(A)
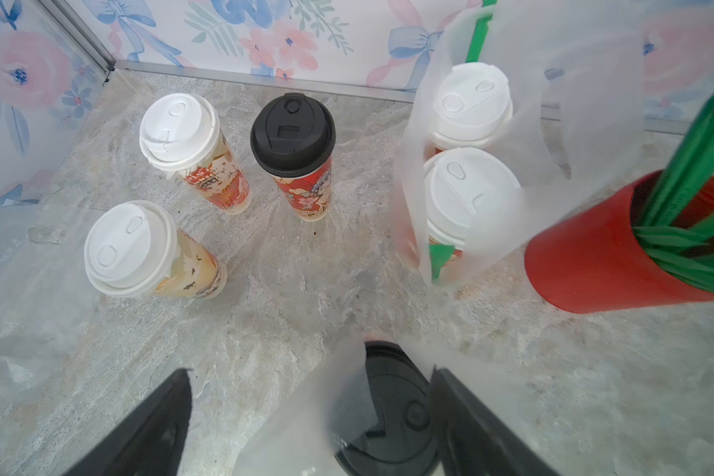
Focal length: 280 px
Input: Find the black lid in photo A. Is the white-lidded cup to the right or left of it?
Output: right
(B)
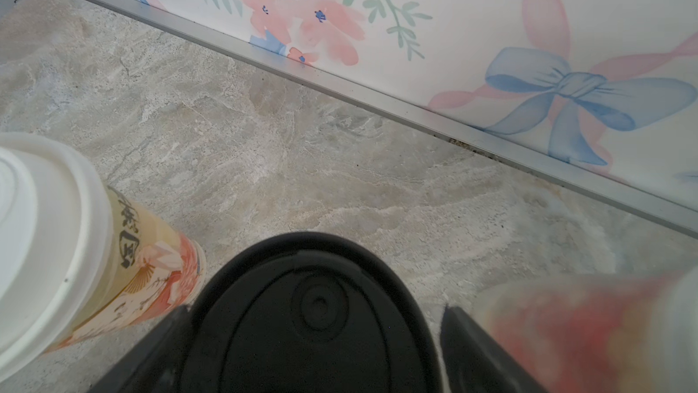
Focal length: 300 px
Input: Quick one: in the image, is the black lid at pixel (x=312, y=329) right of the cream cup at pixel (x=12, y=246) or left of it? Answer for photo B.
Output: right
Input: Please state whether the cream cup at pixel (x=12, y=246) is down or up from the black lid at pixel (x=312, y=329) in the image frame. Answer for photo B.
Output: up
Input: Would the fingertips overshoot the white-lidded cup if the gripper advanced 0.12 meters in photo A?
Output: No.
